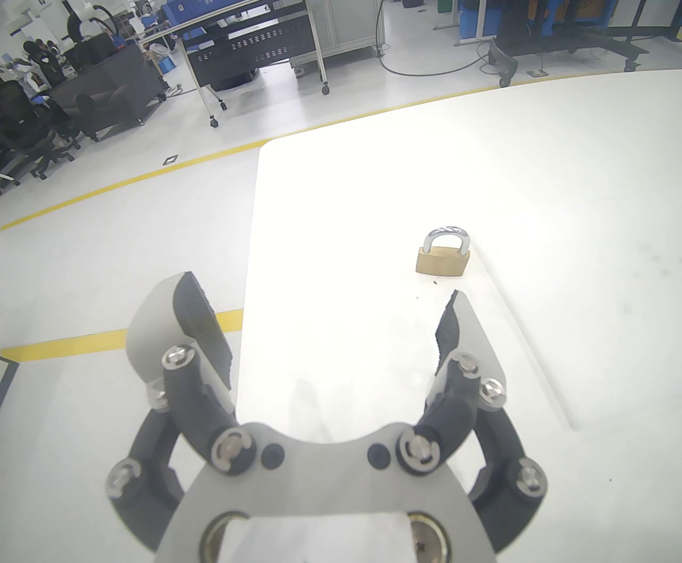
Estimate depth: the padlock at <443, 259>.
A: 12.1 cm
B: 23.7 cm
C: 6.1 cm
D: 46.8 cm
B

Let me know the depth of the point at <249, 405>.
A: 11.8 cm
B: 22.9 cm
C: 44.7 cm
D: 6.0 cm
B

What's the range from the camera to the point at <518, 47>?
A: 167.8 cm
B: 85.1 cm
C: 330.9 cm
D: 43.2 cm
A

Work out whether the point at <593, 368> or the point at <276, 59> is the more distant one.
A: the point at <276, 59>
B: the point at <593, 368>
A

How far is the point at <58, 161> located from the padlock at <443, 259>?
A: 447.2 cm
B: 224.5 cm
A

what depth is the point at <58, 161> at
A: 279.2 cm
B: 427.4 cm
A

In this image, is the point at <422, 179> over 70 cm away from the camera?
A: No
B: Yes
A

